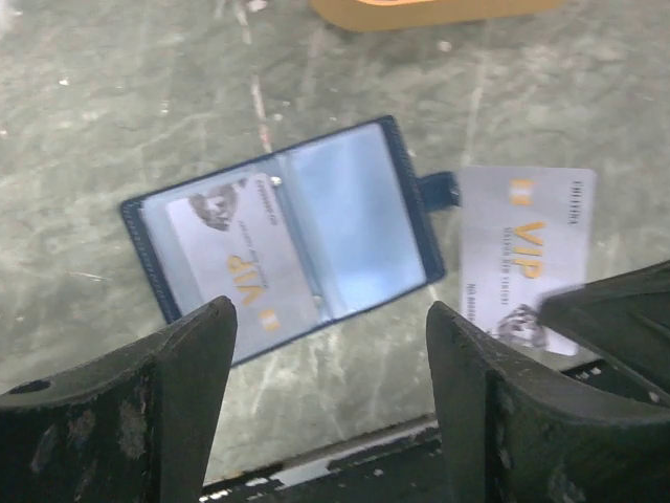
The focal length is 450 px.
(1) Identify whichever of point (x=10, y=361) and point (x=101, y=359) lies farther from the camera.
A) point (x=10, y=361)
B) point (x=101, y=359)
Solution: A
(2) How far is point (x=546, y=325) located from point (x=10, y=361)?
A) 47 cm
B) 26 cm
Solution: B
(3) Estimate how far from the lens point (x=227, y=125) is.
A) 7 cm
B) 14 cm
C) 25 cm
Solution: C
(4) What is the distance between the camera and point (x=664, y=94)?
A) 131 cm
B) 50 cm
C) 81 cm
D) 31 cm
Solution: D
